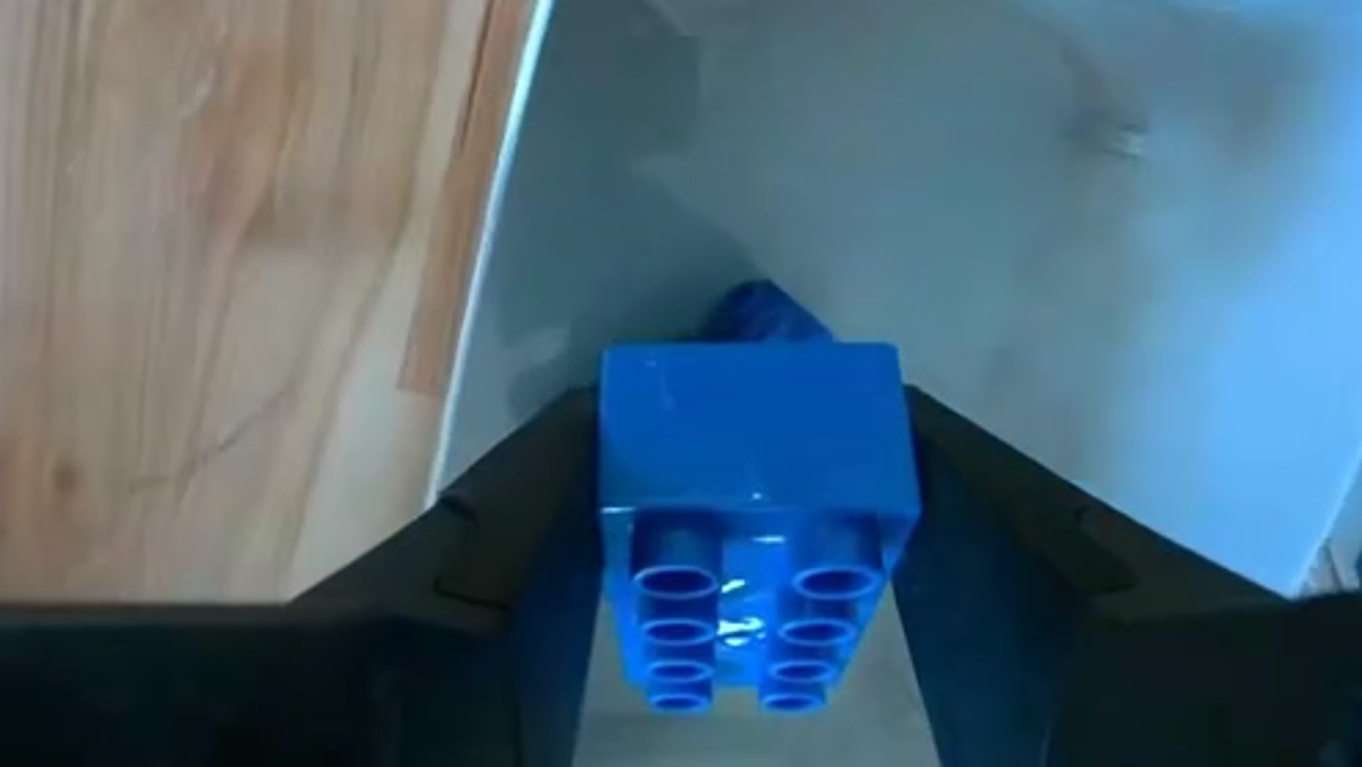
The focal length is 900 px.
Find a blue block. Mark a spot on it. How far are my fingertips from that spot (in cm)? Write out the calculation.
Where the fingertips would meet: pixel (745, 434), depth ≈ 11.0 cm
Blue block: pixel (759, 497), depth ≈ 8.4 cm
Ahead = object depth - fingertip depth = 8.4 - 11.0 = -2.6 cm
Right of the fingertips ≈ -0.1 cm
Down from the fingertips ≈ 0.2 cm
Distance = √(ahead² + right² + down²) = √((-2.6)² + (-0.1)² + 0.2²) = 2.6 cm
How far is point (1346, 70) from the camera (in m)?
0.14
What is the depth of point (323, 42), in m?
0.17
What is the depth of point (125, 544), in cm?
19.4
